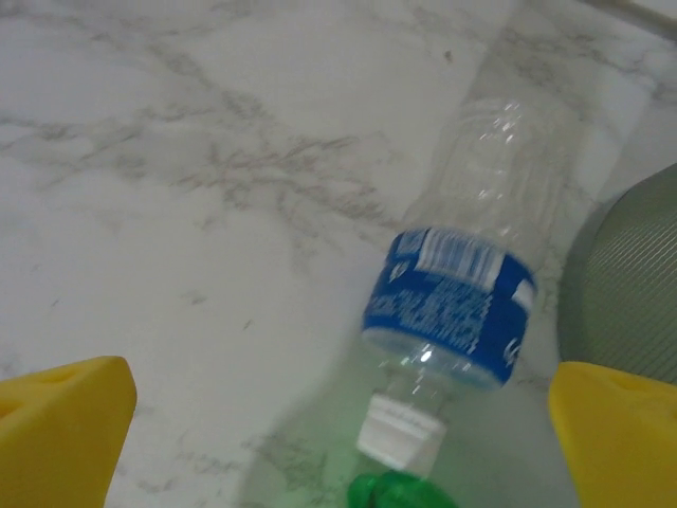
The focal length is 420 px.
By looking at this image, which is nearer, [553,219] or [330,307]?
[330,307]

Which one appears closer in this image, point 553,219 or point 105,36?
point 105,36

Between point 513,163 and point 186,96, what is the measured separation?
0.537 feet

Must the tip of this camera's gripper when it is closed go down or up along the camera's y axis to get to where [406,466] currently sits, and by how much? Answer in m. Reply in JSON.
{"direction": "down", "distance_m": 0.048}

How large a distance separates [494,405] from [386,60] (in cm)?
20.1

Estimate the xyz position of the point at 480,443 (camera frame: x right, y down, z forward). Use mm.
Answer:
(70, 93, 200)

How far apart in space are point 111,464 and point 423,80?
0.240 meters

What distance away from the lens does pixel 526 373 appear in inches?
8.43

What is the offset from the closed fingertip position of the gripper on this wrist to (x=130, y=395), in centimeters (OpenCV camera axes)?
(-4.9, 0.4, 0.0)

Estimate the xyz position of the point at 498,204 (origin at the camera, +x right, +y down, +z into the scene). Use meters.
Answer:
(0.064, -0.019, 0.164)

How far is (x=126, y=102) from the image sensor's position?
207 millimetres

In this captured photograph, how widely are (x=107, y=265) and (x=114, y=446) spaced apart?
11.8 cm

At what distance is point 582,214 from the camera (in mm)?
247

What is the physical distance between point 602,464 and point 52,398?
101mm

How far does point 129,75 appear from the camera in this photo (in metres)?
0.211

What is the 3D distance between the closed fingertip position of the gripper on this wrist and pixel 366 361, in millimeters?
107

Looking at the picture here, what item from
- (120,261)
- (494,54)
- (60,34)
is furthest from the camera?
(494,54)

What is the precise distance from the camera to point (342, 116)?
0.230m

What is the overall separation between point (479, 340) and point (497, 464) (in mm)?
93

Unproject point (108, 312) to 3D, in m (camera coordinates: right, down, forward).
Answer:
(-0.101, 0.027, 0.181)

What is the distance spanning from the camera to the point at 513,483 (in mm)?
199

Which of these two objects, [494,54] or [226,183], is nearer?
[226,183]

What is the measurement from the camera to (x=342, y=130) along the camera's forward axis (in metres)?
0.228

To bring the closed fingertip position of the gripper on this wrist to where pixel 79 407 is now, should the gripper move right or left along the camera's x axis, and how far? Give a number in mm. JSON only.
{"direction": "left", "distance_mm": 50}

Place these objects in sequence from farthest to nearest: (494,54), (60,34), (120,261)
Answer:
(494,54) > (60,34) > (120,261)

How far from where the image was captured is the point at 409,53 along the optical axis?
251 mm

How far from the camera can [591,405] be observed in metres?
0.080
